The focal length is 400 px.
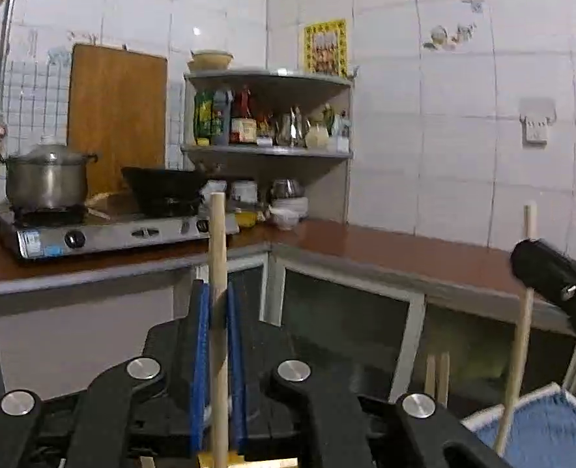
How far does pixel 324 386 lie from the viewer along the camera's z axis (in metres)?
0.08

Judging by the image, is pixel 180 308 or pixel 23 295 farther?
pixel 180 308

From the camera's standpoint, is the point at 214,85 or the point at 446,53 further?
the point at 214,85

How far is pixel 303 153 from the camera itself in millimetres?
1595

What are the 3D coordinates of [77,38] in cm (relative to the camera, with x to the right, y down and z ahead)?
(-75.7, -71.8, 121.0)

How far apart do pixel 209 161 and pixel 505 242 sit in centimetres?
131.3

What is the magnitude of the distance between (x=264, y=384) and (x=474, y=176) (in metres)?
1.56

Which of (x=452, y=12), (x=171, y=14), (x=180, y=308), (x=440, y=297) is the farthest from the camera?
(x=171, y=14)

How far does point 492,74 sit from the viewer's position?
1.32 m

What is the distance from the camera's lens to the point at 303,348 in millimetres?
1355

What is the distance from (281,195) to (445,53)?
3.129 ft

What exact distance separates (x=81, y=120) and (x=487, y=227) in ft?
5.17

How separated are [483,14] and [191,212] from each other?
4.461 ft

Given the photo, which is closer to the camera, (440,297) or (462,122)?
(440,297)

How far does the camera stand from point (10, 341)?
75.6 cm

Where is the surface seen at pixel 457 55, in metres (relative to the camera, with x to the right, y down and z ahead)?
(0.705, -0.680, 1.398)

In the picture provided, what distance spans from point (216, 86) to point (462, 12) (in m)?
1.11

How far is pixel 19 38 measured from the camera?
3.392ft

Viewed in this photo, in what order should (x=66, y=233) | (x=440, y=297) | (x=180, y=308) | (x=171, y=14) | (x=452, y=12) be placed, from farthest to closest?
(x=171, y=14) > (x=452, y=12) > (x=180, y=308) > (x=440, y=297) > (x=66, y=233)

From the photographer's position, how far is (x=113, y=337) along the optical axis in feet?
3.29

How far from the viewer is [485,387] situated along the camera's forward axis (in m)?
0.97

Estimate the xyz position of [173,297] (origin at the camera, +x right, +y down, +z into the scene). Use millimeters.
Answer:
(-333, 192, 1153)

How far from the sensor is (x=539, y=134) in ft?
4.09
